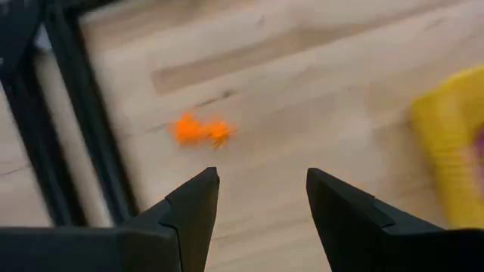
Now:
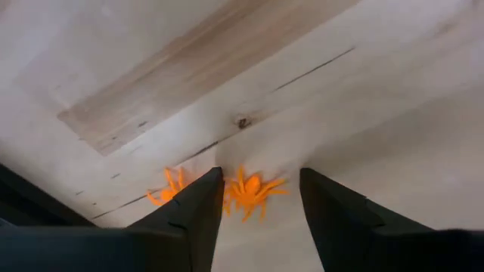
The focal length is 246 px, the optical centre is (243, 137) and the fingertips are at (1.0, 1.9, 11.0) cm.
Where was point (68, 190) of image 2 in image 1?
[122, 114]
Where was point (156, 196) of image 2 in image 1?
[171, 127]
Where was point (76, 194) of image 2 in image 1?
[125, 117]
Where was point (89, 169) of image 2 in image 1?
[146, 103]
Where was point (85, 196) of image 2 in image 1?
[130, 119]
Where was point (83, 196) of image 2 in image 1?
[129, 119]
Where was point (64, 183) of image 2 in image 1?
[123, 109]
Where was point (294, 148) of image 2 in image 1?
[247, 113]
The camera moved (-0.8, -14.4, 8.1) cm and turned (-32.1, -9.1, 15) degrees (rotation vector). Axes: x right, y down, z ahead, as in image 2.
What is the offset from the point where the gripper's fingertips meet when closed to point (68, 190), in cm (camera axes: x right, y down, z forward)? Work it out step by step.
In image 1: (122, 114)
Lens distortion: small
With the camera's turn undone = (122, 114) rotated by (32.1, 9.1, -15) degrees = (128, -6)
Shift in y = -6 - 190 = -196 px
Pixels from centre = -6 - 137 = -143 px
Depth = (focal length × move down - pixels from centre × move ahead) / shift = (246 × (-14.4) - (-143) × 8.1) / (-196) = (-3542.4 - (-1158.3)) / (-196) = -2384.1 / (-196) = 12.2 cm
Right of the camera = (x - centre x) × depth / focal length = (68 - 243) × 12.2 / 246 = -8.7 cm
Down from the camera = (y - centre y) × depth / focal length = (190 - 137) × 12.2 / 246 = 2.6 cm
Offset = (right, down, depth) - fingertips = (-8.7, 2.6, 12.2) - (1.0, 1.9, 11.0) = (-9.7, 0.7, 1.2) cm
Between the fingers? no
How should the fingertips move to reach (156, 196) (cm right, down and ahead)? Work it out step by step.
In image 1: (171, 127)
Lens distortion: small
With the camera's turn undone = (171, 127) rotated by (32.1, 9.1, -15) degrees = (183, -8)
Shift in y = -8 - 196 = -204 px
Pixels from centre = -8 - 137 = -145 px
Depth = (focal length × move down - pixels from centre × move ahead) / shift = (246 × (-14.4) - (-145) × 8.1) / (-204) = (-3542.4 - (-1174.5)) / (-204) = -2367.9 / (-204) = 11.6 cm
Right of the camera = (x - centre x) × depth / focal length = (156 - 243) × 11.6 / 246 = -4.1 cm
Down from the camera = (y - centre y) × depth / focal length = (196 - 137) × 11.6 / 246 = 2.8 cm
Offset = (right, down, depth) - fingertips = (-4.1, 2.8, 11.6) - (1.0, 1.9, 11.0) = (-5.1, 0.9, 0.6) cm
Between the fingers? no
